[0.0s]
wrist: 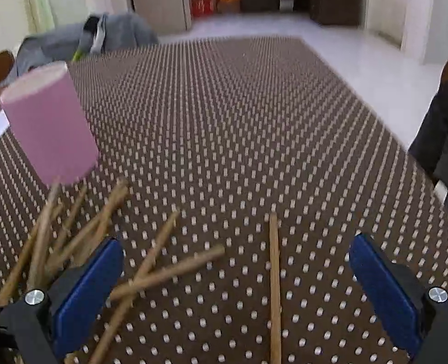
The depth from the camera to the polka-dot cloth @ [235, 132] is 32.5 centimetres.
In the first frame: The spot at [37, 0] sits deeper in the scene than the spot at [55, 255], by 132.3 centimetres.
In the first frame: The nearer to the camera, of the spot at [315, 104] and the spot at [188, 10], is the spot at [315, 104].
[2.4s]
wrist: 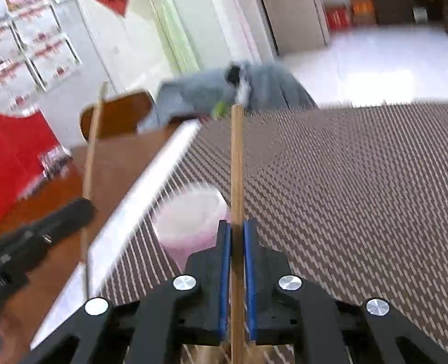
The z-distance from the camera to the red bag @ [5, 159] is 75.5 centimetres.
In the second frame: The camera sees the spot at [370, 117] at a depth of 49.8 centimetres.
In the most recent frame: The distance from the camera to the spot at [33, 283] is 44.5 centimetres.
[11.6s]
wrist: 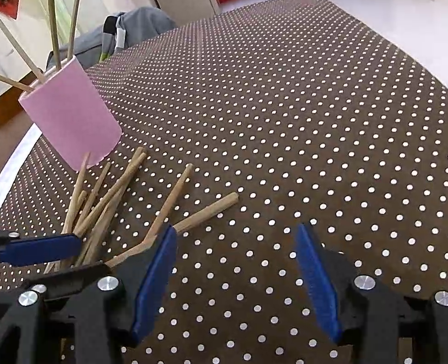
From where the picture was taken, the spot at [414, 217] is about 15.6 centimetres away.
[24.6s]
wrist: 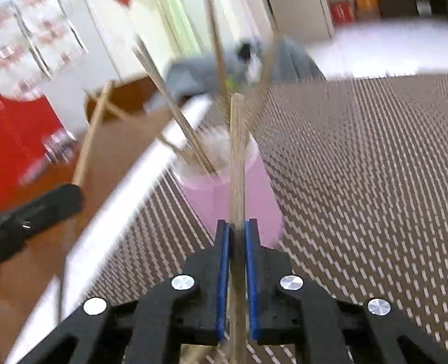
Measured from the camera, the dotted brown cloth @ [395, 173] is 30.4 centimetres away.
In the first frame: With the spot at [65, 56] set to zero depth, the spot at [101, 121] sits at -32.5 centimetres.
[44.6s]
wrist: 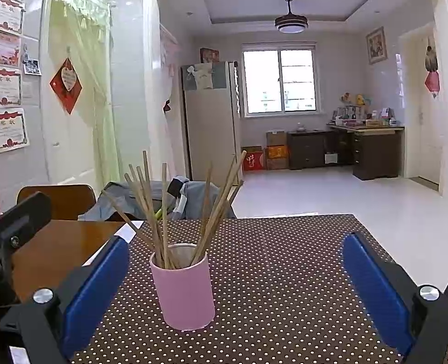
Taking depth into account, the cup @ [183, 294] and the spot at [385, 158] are 403.1 centimetres apart.
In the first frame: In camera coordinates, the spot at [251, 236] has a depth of 22.6 centimetres.
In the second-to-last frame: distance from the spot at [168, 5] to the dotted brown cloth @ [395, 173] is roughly 226.2 centimetres
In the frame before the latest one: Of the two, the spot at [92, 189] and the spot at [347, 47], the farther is the spot at [347, 47].
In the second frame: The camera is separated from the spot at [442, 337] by 19.1 centimetres.
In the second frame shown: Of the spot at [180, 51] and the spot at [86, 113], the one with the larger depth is the spot at [180, 51].
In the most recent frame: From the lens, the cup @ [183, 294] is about 36.4 centimetres away.
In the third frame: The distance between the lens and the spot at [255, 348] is 14.1 centimetres.
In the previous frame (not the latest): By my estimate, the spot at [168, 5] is 194.7 centimetres from the camera.
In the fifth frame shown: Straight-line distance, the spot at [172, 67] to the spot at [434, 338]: 365.2 centimetres.
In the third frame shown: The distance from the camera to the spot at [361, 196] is 18.1 centimetres.
